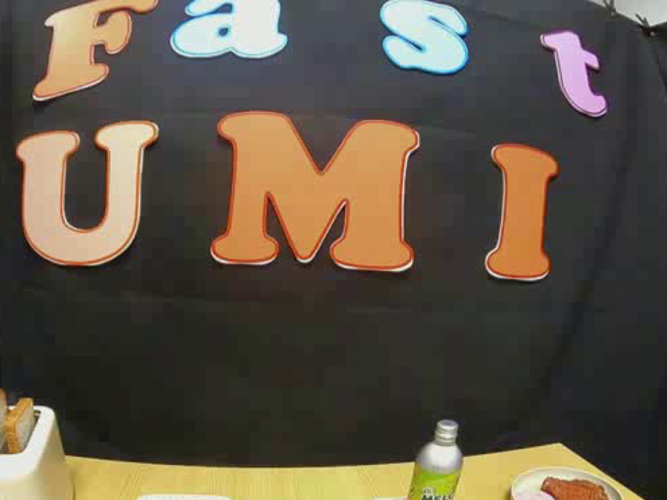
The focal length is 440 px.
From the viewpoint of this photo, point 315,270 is 76.9 centimetres away.
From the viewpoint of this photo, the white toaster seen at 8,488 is 29.2 centimetres away.
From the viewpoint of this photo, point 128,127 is 73.3 centimetres away.
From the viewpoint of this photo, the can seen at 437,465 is 44.7 centimetres away.
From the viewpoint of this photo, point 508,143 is 81.8 centimetres away.
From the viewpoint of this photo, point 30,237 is 70.8 centimetres away.
